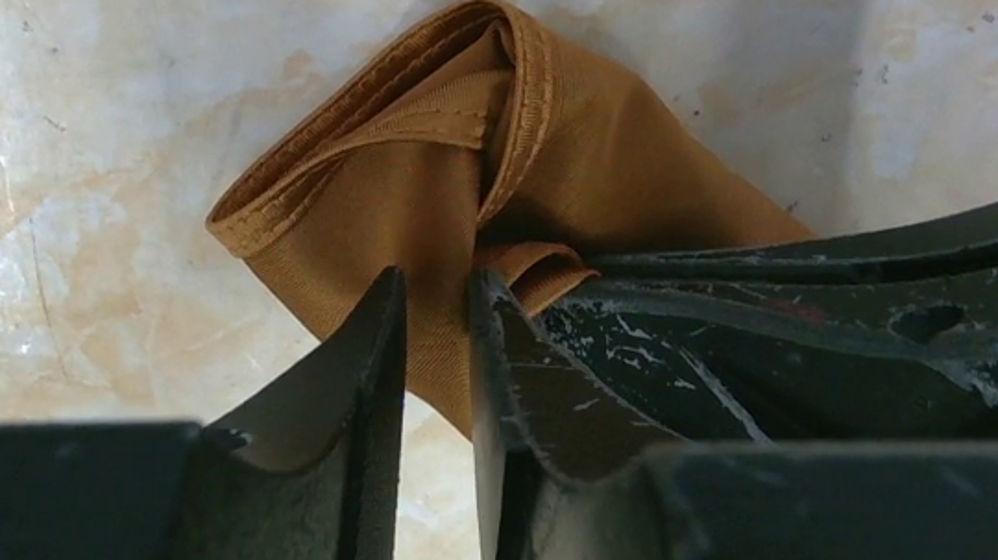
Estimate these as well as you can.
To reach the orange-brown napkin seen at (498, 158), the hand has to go right.
